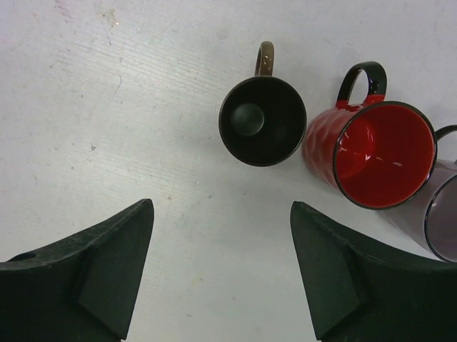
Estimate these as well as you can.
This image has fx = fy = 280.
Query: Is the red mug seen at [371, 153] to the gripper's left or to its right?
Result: Right.
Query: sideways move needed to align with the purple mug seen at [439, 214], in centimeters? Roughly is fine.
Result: 24 centimeters right.
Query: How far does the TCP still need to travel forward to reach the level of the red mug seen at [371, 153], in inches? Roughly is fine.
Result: 5 inches.
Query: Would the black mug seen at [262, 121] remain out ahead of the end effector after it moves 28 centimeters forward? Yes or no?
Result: No.
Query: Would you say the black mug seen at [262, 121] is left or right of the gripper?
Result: Right.
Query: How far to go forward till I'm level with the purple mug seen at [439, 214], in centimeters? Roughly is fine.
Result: 8 centimeters.
